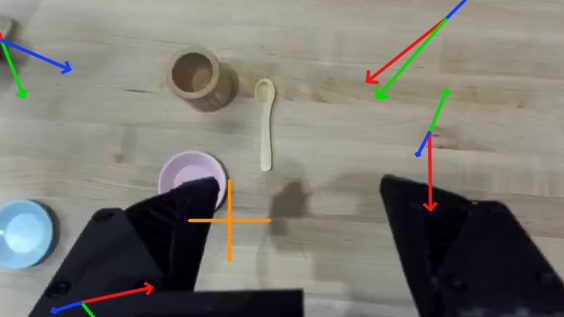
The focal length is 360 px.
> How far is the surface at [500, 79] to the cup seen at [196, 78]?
35.9 centimetres
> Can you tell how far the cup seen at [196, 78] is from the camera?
43.1 centimetres
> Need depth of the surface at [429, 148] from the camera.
41.0 centimetres
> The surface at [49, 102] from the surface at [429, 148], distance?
46.5 centimetres
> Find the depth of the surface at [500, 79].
41.3 centimetres
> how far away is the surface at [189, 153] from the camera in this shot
42.3 centimetres
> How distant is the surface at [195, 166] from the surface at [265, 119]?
10.0 centimetres
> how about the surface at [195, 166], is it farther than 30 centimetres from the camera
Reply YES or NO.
YES
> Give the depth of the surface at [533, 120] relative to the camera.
40.4 centimetres
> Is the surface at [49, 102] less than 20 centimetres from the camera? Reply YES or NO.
NO
